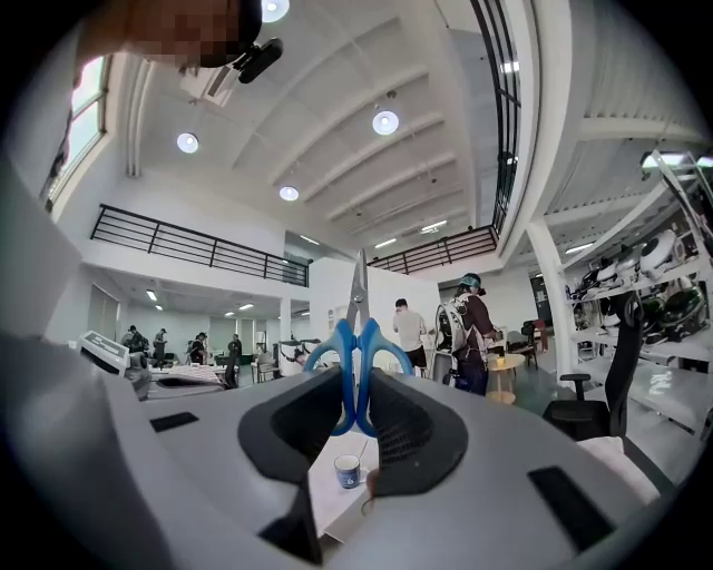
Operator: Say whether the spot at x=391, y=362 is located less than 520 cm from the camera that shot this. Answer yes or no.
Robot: yes
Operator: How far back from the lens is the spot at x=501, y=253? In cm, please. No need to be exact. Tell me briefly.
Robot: In this image, the depth of the spot at x=501, y=253 is roughly 351 cm.
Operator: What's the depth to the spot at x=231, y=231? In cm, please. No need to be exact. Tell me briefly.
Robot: The depth of the spot at x=231, y=231 is 395 cm.
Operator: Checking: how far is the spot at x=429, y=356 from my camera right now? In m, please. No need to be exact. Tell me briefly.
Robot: The distance from the camera to the spot at x=429, y=356 is 2.99 m.
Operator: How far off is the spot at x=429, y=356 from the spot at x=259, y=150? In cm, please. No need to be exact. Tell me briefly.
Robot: The straight-line distance between the spot at x=259, y=150 and the spot at x=429, y=356 is 687 cm.
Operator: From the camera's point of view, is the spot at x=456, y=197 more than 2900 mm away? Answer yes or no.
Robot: yes
